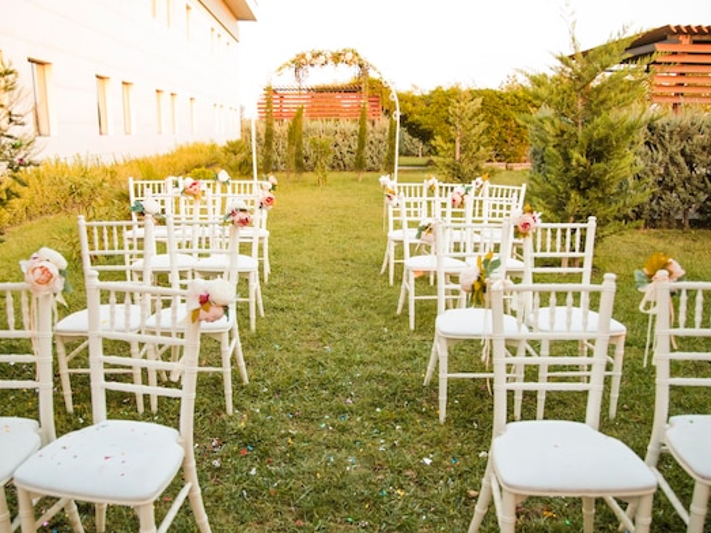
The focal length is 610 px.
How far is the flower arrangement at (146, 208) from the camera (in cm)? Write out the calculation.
Edges: (130, 207), (163, 209)
True size ≈ 25.3 cm
Apparent size = √((163 - 130)² + (209 - 207)²) = 33 px
Depth = focal length · true size / apparent size = 610 · 25.3 / 33 = 467.7 cm
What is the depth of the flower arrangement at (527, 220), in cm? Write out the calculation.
Edges: (534, 210), (518, 237)
True size ≈ 20.4 cm
Apparent size = √((534 - 518)² + (237 - 210)²) = 31 px
Depth = focal length · true size / apparent size = 610 · 20.4 / 31 = 401.4 cm
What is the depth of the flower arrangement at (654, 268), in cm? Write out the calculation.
Edges: (635, 284), (684, 269)
True size ≈ 21.1 cm
Apparent size = √((684 - 635)² + (284 - 269)²) = 51 px
Depth = focal length · true size / apparent size = 610 · 21.1 / 51 = 252.4 cm
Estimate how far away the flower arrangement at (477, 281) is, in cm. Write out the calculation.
Edges: (493, 252), (472, 304)
True size ≈ 27.6 cm
Apparent size = √((493 - 472)² + (304 - 252)²) = 56 px
Depth = focal length · true size / apparent size = 610 · 27.6 / 56 = 300.6 cm
